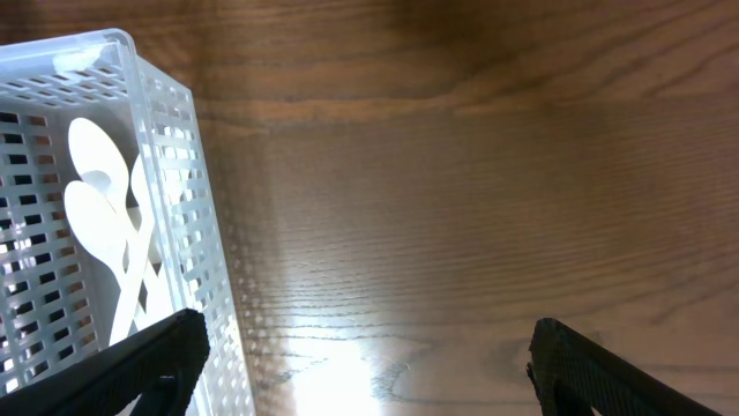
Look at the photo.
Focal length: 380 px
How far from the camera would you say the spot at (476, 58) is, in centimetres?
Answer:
roughly 27.4cm
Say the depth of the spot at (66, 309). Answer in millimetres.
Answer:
roughly 266mm
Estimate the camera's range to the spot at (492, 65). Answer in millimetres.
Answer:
roughly 274mm
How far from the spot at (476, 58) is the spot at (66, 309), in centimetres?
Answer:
roughly 34.7cm
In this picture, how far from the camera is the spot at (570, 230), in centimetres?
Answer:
roughly 28.9cm
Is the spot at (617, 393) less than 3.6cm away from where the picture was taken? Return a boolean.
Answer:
false
